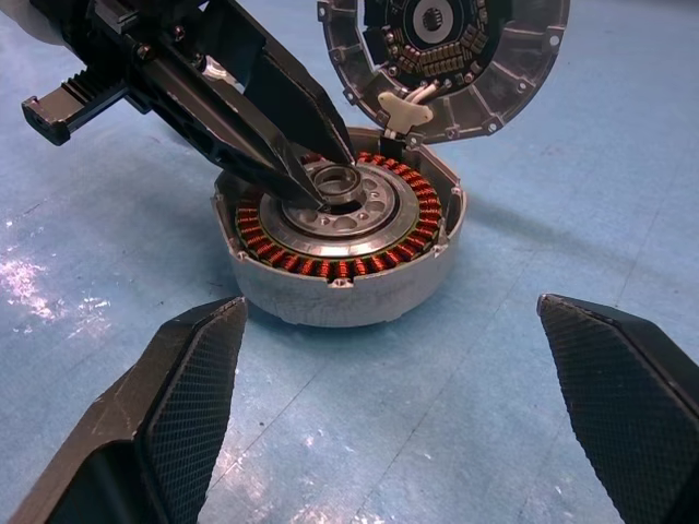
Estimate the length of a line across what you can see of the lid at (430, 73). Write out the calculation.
Actual size ≈ 8.5 cm
Edges: (338, 73), (548, 73)
Size in pixels = 548 − 338 = 210 px
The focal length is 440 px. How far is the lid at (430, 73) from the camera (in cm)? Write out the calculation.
Depth = focal length × actual size / size in pixels = 440 × 8.5 / 210 = 17.8 cm
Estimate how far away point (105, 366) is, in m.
0.15
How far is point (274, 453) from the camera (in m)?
0.13
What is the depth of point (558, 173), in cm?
22.8
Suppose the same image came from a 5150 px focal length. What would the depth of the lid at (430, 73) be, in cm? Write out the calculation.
Depth = focal length × actual size / size in pixels = 5150 × 8.5 / 210 = 208.5 cm
